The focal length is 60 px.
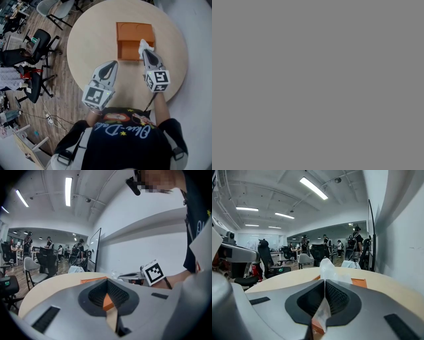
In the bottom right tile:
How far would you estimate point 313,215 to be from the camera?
12.789ft

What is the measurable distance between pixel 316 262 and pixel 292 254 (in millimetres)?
2734

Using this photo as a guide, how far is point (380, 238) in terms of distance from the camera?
1046 mm

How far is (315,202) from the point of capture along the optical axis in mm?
2803

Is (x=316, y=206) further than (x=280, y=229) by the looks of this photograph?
No

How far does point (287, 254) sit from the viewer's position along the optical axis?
368.3cm

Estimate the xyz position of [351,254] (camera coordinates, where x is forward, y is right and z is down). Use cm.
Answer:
(166.5, 98.9, 1.0)

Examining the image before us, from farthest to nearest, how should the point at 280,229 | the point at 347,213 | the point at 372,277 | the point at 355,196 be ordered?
the point at 280,229
the point at 347,213
the point at 355,196
the point at 372,277

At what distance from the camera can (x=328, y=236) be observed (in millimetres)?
4954

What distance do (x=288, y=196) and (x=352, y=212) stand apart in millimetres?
3263

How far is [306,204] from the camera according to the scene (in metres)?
2.994

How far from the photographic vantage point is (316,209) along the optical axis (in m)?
3.484

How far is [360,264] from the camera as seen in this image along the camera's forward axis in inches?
44.50

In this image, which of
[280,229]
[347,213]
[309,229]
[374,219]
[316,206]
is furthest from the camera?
[280,229]

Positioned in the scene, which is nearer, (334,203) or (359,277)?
(359,277)

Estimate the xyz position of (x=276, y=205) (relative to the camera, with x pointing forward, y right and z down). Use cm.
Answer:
(304.5, -287.1, -314.3)

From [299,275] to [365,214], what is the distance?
10.700ft

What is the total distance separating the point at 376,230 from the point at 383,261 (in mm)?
1020

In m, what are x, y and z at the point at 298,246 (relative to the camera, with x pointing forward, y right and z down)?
(4.519, -1.465, -0.632)

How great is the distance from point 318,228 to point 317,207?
131.0 centimetres

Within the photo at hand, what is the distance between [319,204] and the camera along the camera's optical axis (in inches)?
116.57

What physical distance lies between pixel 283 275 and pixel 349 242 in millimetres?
1864

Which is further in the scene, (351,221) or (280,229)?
(280,229)
